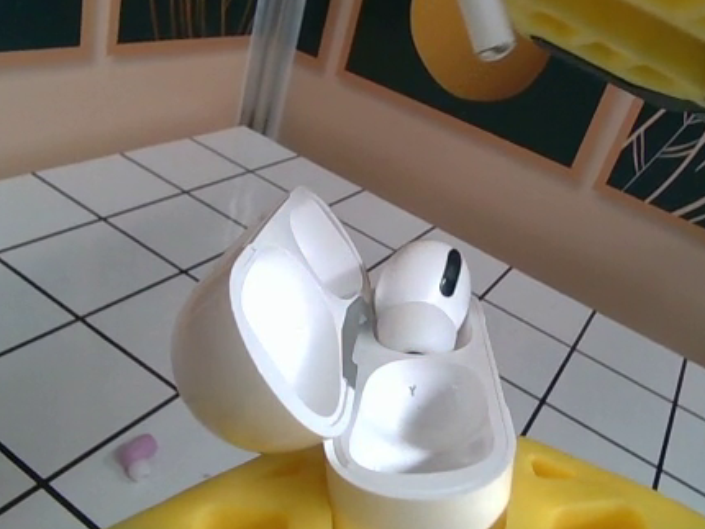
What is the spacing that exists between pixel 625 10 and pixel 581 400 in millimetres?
478

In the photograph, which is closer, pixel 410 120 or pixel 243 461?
pixel 243 461

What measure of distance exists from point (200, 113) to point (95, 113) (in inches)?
6.19

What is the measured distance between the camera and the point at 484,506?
0.217 ft

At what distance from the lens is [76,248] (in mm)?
545

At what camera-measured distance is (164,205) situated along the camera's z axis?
2.082 feet

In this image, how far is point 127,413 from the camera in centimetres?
41.5

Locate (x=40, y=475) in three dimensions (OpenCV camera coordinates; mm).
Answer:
(-168, 114, 366)

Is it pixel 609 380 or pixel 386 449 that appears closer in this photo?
pixel 386 449

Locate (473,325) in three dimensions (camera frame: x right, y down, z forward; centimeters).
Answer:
(1.9, 0.9, 10.0)

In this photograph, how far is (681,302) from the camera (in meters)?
0.688

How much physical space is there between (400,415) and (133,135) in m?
0.719

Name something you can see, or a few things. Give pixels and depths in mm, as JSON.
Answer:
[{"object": "white charging case", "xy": [418, 449], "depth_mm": 73}, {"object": "small pale purple bud", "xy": [136, 457], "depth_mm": 377}]

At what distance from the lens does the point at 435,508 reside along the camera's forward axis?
64 millimetres

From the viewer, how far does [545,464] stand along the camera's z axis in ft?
0.259

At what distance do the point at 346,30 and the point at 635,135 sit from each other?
0.368 m

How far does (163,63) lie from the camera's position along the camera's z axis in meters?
0.718

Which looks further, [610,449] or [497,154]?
[497,154]
